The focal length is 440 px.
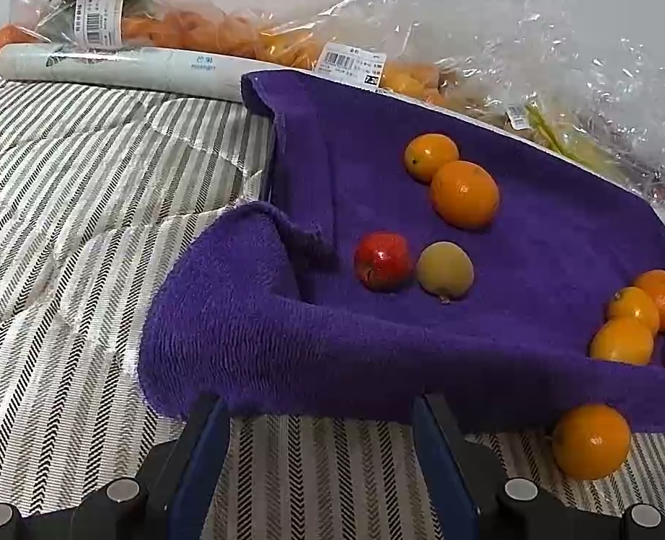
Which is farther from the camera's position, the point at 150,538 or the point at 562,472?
the point at 562,472

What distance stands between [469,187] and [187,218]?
150 millimetres

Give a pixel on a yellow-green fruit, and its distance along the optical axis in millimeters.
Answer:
(443, 270), 190 millimeters

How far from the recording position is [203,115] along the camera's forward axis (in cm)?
28.1

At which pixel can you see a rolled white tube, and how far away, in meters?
[128,68], 0.270 meters

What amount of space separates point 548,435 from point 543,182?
21.9cm

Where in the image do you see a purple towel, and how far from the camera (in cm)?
[473, 311], 20.0 cm

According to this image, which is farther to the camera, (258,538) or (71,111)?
(71,111)

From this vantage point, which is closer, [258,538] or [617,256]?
[258,538]

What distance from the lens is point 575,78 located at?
0.370m

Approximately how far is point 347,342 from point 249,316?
2.9 centimetres

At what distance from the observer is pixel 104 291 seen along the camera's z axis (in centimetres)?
15.8

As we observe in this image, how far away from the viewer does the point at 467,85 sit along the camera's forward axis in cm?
36.6

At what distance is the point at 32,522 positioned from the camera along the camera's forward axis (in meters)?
0.064

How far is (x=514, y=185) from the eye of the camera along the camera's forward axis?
311 mm

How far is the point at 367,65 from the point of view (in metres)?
0.343

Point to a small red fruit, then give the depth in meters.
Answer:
(383, 260), 0.179 meters

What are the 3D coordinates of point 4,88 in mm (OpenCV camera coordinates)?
(-251, -145, 252)

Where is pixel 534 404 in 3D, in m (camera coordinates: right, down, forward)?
(0.077, 0.050, 0.150)

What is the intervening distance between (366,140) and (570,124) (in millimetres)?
219

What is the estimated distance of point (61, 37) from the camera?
0.806 ft
